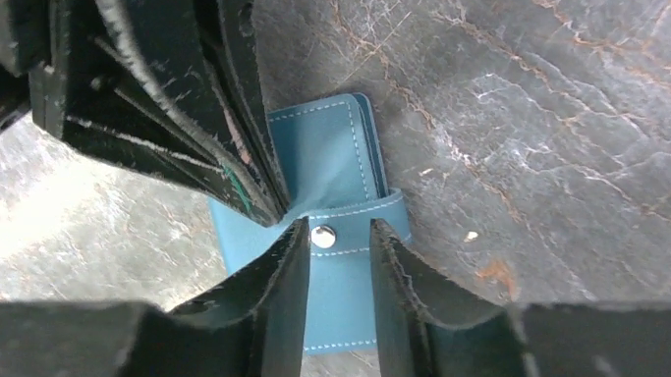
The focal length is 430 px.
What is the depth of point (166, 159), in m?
0.154
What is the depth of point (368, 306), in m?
0.175
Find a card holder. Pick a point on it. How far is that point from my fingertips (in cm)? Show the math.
Where the fingertips would meet: at (339, 227), depth ≈ 15.0 cm
Card holder: at (323, 131), depth ≈ 16.6 cm
Ahead = object depth - fingertip depth = 16.6 - 15.0 = 1.6 cm
Right of the fingertips ≈ -0.6 cm
Down from the fingertips ≈ -3.6 cm
Total distance = sqrt(ahead^2 + right^2 + down^2) = sqrt(1.6^2 + (-0.6)^2 + (-3.6)^2) = 4.0 cm
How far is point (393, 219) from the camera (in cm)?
16.5
